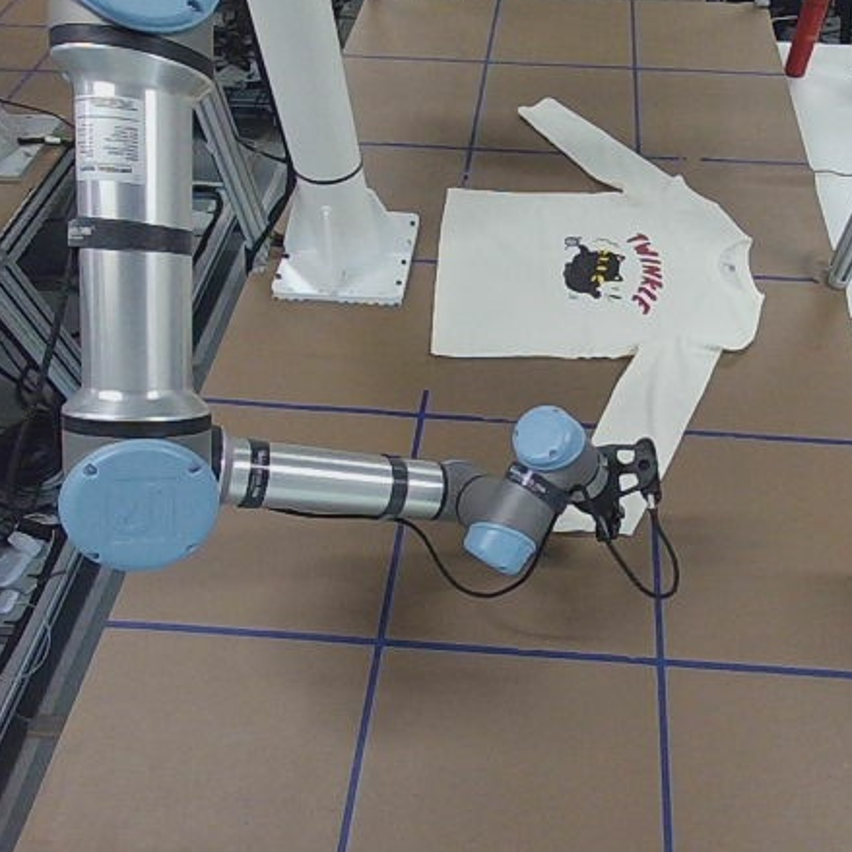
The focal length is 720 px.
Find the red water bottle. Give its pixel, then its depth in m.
(812, 18), 1.969 m
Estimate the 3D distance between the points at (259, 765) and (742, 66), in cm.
200.5
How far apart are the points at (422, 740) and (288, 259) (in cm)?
98.2
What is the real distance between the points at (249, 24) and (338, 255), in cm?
41.2
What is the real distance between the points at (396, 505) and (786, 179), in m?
1.279
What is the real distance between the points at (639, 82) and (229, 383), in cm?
133.4
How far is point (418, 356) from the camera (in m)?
1.335
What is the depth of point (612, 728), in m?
0.956
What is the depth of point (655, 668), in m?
1.002
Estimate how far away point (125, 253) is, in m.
0.561
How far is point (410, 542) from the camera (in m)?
1.118
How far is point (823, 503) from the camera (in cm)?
115.7
